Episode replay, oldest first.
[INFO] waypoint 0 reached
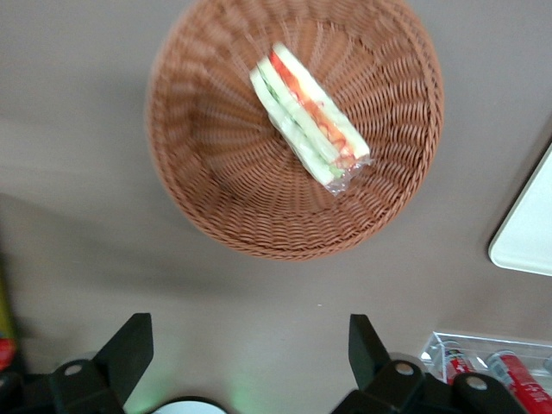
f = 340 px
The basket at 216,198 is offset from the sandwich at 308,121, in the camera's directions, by 97 millimeters to the left, 62 millimeters down and 103 millimeters forward.
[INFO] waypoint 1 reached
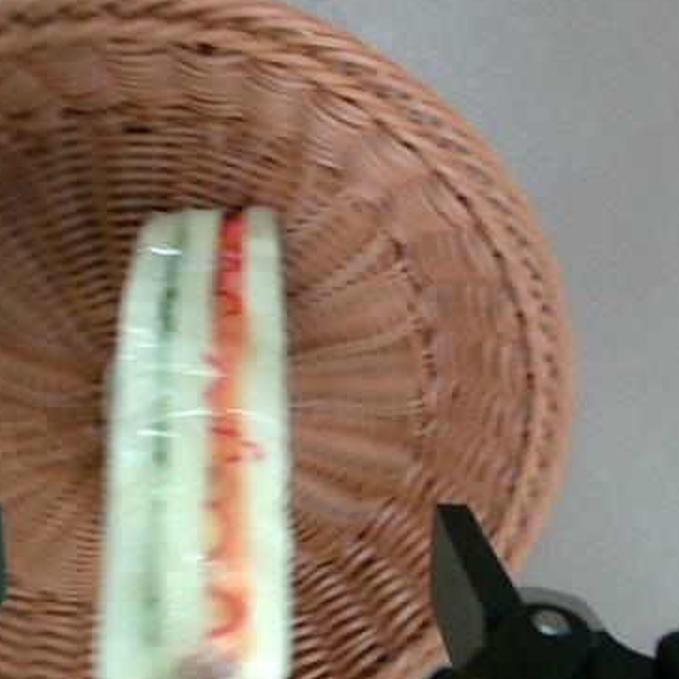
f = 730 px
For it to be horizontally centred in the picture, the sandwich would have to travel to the right.
